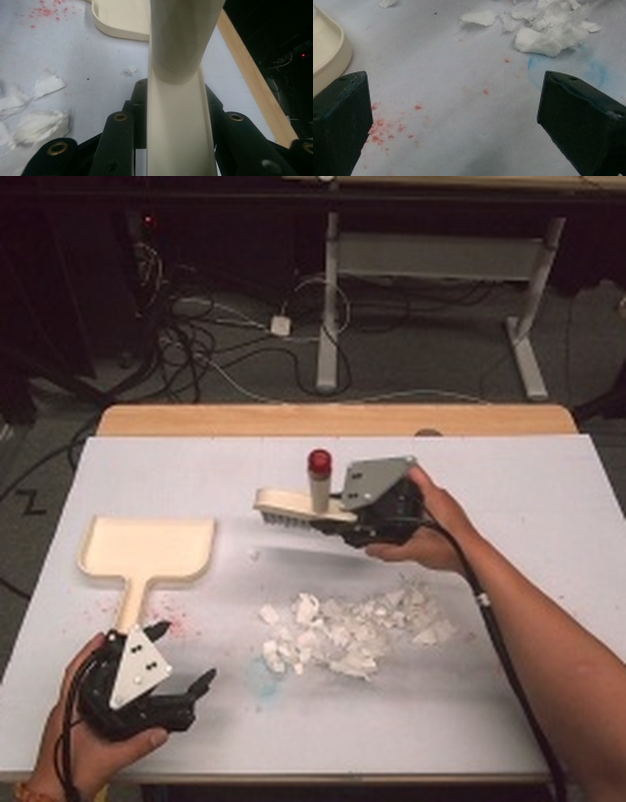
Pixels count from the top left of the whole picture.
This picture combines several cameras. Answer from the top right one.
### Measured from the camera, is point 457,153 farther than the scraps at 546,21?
Nope

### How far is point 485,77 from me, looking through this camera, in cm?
About 16.5 cm

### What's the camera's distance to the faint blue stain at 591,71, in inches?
About 6.2 in

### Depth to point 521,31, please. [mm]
About 177 mm

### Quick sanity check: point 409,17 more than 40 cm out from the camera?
Nope

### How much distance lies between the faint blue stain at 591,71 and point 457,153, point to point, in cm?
About 9.6 cm

